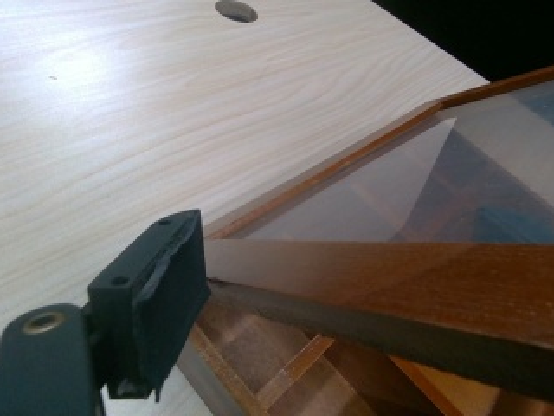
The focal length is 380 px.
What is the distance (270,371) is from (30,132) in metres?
0.222

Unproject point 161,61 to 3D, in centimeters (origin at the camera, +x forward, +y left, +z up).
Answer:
(34.5, 10.3, 13.2)

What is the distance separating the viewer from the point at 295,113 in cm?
34.7

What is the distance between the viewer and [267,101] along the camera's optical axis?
0.349m

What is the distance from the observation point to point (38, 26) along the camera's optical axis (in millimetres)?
333

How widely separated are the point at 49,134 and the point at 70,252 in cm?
9.7

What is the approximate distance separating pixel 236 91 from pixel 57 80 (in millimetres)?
140

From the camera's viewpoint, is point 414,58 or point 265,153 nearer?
point 265,153

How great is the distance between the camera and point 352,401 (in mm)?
199

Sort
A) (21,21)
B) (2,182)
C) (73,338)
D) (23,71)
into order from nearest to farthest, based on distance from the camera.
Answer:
(73,338)
(2,182)
(23,71)
(21,21)

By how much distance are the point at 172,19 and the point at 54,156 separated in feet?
0.702

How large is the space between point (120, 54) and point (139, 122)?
0.291 feet

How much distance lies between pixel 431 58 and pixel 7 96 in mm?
480

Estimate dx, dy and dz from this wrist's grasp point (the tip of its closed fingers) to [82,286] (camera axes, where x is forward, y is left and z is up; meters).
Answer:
(0.095, 0.121, -0.035)

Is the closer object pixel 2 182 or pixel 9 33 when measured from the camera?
pixel 2 182

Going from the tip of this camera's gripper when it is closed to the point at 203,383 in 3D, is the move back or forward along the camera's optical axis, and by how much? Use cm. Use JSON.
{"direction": "forward", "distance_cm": 6.7}

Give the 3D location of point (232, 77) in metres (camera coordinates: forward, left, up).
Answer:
(0.357, 0.041, 0.123)

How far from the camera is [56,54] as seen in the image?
31.7 cm

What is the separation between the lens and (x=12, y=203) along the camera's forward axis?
22.8 cm

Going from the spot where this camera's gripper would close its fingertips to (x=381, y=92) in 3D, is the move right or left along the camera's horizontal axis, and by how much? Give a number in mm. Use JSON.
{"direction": "right", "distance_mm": 100}

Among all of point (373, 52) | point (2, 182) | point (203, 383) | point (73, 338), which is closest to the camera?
point (73, 338)

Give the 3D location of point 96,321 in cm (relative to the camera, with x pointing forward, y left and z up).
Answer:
(7.0, 3.3, -2.1)

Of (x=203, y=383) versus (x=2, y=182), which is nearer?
(x=203, y=383)

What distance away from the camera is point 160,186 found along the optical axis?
10.24 inches

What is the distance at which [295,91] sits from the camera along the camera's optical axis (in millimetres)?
371

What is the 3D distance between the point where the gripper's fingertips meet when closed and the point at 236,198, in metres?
0.164

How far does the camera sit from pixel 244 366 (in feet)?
0.650
